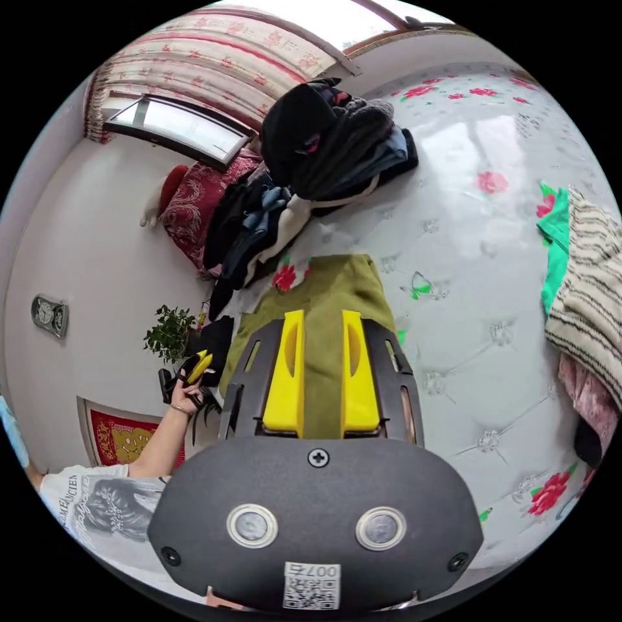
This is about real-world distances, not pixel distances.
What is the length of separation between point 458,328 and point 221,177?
5.624 feet

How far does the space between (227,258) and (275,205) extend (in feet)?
0.988

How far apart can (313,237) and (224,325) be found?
0.616 meters

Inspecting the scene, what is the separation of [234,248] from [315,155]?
453mm

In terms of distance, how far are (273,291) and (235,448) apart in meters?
0.603

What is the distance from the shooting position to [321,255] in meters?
0.502

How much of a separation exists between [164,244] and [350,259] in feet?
5.646

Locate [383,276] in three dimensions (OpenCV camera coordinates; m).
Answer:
(0.141, -0.079, 0.333)

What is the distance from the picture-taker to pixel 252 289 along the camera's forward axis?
0.809 metres

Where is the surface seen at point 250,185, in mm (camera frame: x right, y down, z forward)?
(-240, -515, 578)

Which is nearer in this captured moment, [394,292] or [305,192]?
[394,292]

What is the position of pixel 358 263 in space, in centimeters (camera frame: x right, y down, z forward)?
(9.8, -11.2, 36.1)

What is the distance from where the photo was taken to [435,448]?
17.9 centimetres

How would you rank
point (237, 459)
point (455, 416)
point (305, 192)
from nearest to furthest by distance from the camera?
point (237, 459) < point (455, 416) < point (305, 192)

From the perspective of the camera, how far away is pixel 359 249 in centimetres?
40.1

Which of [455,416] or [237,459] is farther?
[455,416]

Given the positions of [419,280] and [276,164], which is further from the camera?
[276,164]

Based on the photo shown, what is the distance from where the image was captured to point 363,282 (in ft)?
1.075

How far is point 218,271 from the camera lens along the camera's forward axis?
1.193 meters

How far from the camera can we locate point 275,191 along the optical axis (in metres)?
0.619

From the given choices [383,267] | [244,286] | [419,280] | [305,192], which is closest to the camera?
[419,280]

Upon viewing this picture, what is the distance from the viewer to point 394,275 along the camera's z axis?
317 mm

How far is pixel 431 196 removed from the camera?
11.27 inches
